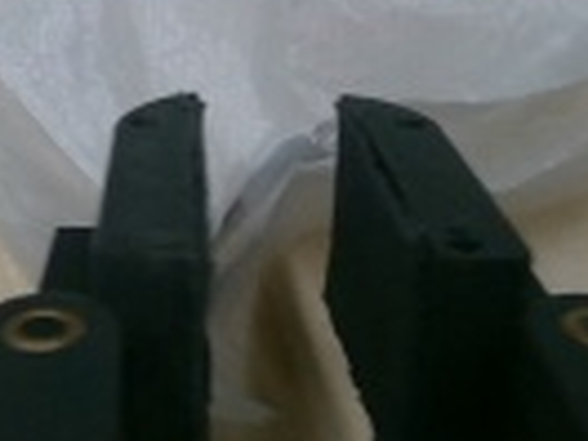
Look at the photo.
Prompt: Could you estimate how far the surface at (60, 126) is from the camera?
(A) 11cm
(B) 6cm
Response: A

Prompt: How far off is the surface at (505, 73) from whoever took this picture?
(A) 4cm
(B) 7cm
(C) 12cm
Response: C

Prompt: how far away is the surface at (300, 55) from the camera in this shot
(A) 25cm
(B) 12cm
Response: B

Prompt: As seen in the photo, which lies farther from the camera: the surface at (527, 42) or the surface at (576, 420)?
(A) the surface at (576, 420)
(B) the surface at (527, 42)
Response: B

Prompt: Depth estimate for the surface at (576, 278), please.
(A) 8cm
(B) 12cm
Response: B

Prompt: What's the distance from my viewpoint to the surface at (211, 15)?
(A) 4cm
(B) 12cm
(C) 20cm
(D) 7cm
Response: B

